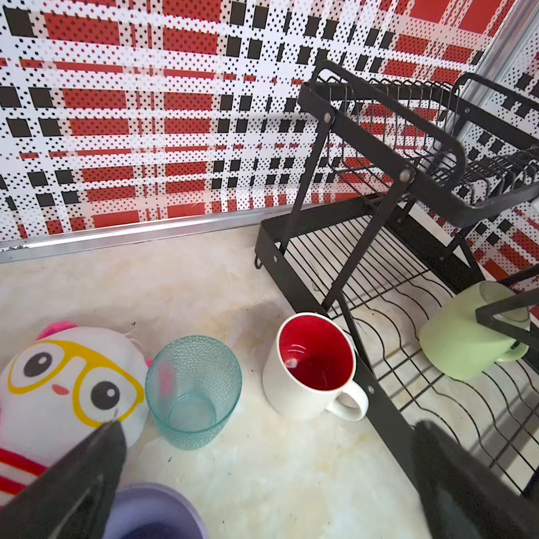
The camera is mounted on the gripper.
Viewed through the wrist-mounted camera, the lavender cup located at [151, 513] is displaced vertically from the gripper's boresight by 142 mm down.
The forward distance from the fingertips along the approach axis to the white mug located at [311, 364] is 217 mm.
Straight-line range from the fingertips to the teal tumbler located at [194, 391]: 257 mm.
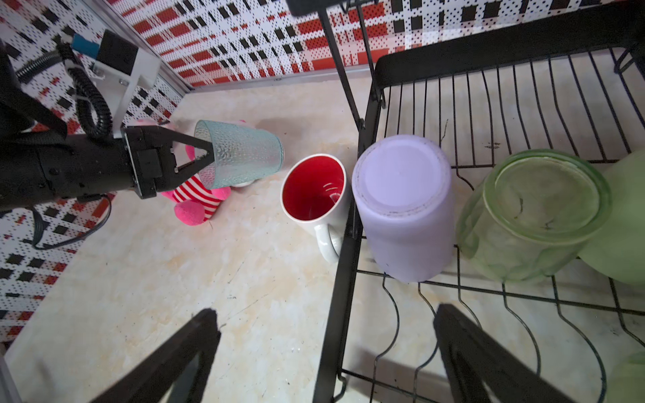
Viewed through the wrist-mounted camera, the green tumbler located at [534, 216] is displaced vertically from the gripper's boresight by 13 mm up.
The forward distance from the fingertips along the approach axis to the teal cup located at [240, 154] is 245 mm.
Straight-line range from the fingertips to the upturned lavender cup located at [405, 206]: 78 mm.
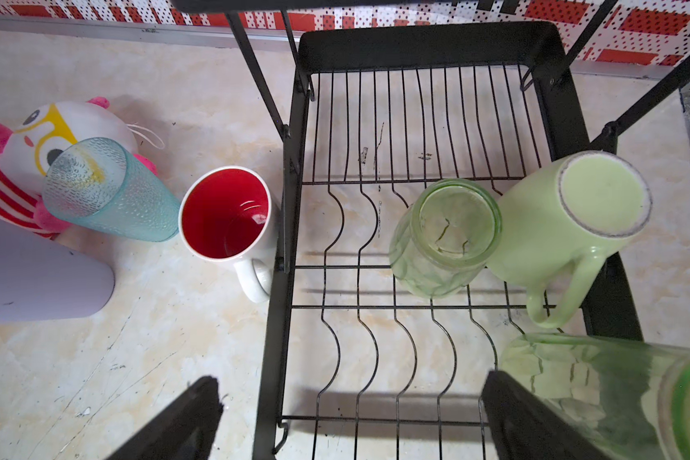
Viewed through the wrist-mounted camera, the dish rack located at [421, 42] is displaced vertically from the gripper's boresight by 138 mm up.
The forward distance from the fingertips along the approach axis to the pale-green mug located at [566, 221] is 101 mm.
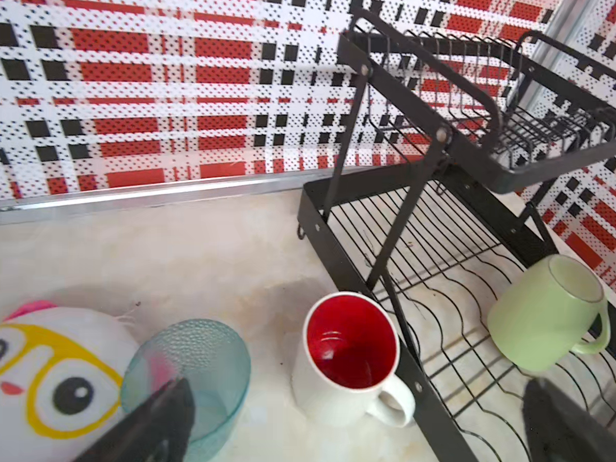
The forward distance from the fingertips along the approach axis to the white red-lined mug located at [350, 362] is 184 mm.
